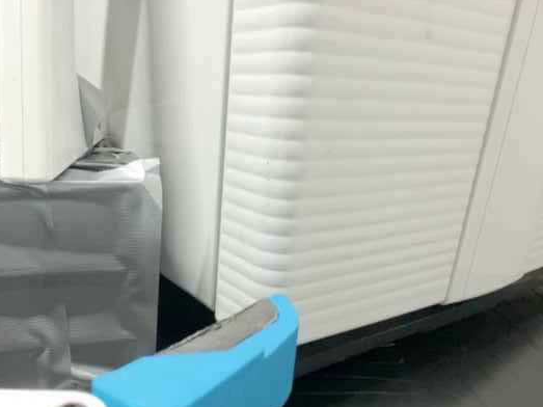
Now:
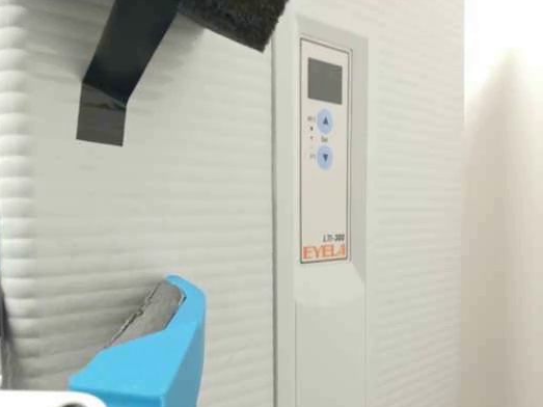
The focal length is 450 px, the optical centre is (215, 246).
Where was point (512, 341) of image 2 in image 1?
out of view
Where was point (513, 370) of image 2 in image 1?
out of view
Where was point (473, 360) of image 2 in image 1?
out of view
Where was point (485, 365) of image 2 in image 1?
out of view
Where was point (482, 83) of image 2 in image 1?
out of view
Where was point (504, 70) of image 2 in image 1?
out of view
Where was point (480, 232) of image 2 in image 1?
out of view
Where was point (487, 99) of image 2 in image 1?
out of view
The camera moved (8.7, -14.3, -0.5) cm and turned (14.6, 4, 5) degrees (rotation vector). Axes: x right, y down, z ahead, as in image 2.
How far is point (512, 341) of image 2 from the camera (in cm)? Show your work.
Match in image 1: out of view, so can't triangulate
Estimated depth ≈ 29.0 cm
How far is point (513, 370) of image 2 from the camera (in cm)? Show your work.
Match in image 1: out of view, so can't triangulate
Estimated depth ≈ 29.0 cm
